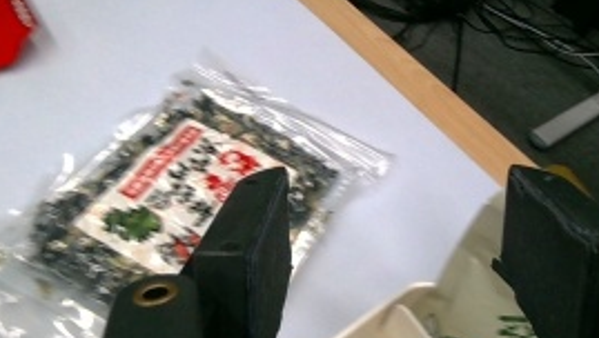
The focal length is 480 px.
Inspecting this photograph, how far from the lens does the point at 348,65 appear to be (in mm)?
483

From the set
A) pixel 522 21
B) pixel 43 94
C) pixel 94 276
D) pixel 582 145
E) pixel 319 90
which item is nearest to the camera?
pixel 94 276

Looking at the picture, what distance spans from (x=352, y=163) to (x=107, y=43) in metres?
0.247

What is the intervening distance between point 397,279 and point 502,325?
0.108 m

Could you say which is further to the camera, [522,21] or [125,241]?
[522,21]

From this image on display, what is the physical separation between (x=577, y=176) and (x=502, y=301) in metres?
1.346

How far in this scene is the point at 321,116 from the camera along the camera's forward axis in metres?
0.434

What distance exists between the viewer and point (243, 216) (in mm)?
82

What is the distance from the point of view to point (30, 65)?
1.391 ft

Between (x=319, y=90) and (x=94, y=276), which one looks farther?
(x=319, y=90)

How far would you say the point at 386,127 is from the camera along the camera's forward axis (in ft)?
1.435

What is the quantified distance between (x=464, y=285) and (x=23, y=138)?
0.328 meters

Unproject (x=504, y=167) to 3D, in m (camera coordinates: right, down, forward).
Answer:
(0.196, -0.001, 0.444)

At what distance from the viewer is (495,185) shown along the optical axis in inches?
16.24

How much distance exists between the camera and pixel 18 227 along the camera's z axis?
322mm

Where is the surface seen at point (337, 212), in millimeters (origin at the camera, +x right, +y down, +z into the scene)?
(30, 34, 374)

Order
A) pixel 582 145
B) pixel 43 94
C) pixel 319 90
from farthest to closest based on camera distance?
pixel 582 145, pixel 319 90, pixel 43 94

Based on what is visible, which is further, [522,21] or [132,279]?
[522,21]

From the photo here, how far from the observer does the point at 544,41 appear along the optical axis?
1.792m

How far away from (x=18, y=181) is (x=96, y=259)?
0.309 feet

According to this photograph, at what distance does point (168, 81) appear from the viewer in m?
0.436

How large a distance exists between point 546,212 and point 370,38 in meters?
0.486

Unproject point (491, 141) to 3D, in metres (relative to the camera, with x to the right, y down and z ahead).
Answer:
(0.193, -0.028, 0.467)
